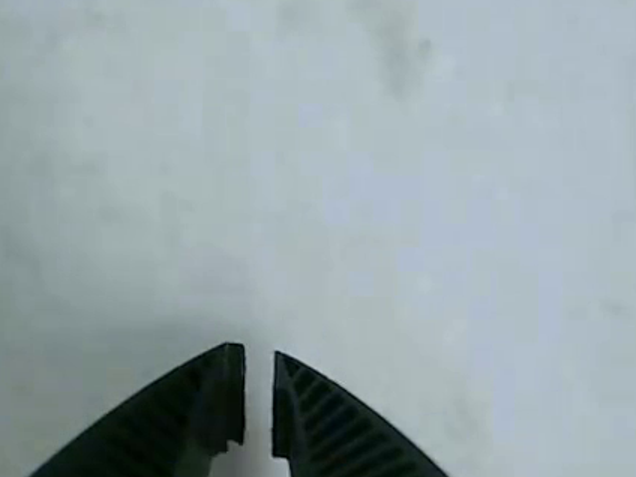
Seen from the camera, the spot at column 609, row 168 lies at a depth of 5.6 inches.
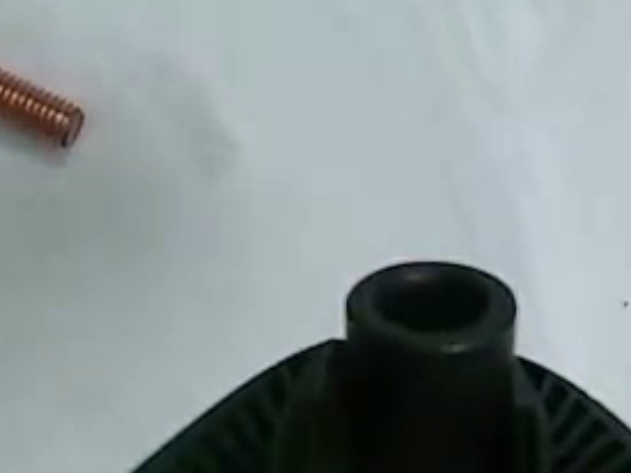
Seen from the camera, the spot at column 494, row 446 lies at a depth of 4.9 inches.
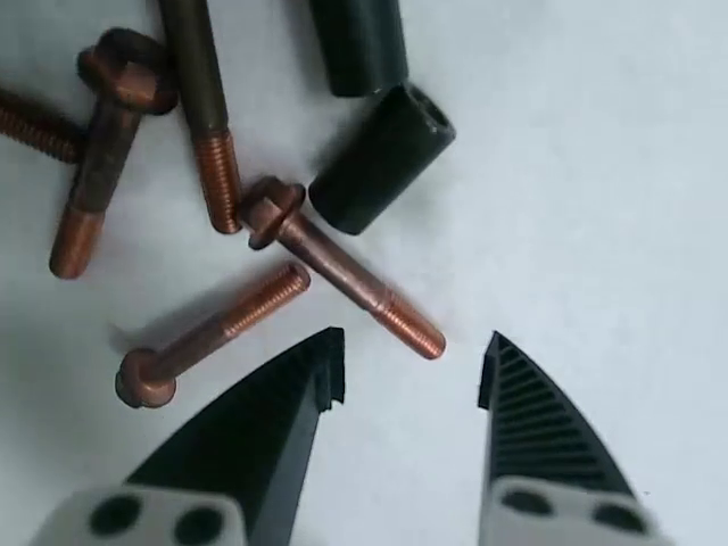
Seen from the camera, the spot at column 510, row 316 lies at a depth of 6.1 inches.
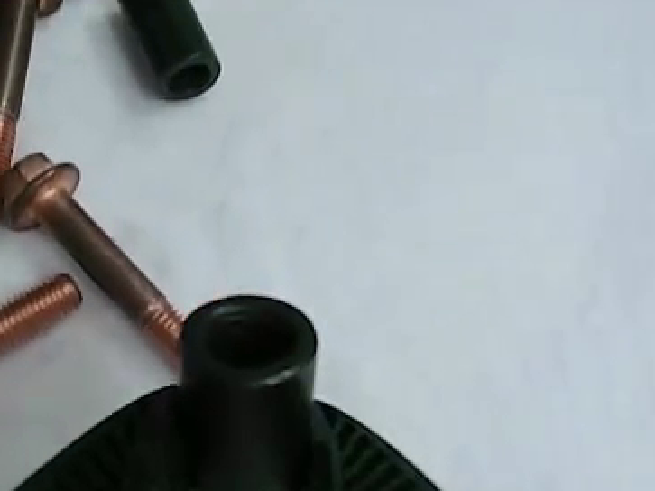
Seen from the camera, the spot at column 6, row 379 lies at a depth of 7.0 inches.
